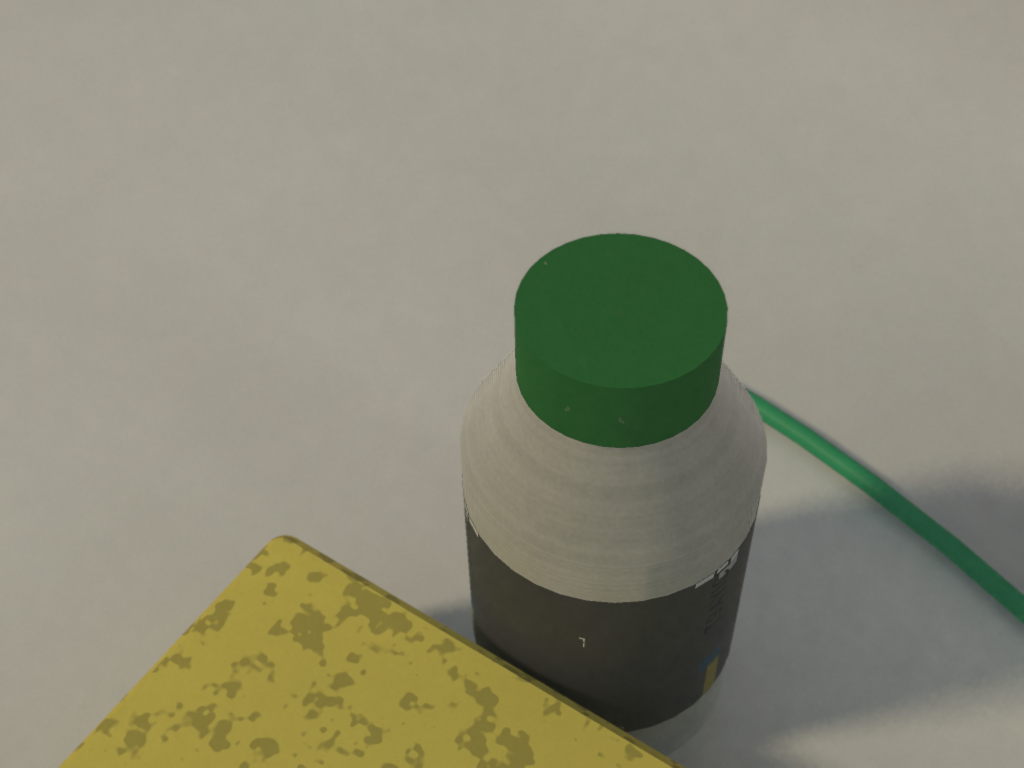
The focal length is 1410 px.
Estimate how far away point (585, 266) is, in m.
0.204
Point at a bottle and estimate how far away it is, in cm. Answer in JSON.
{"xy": [614, 486], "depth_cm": 20.2}
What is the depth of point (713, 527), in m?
0.208
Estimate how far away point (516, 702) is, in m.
0.226
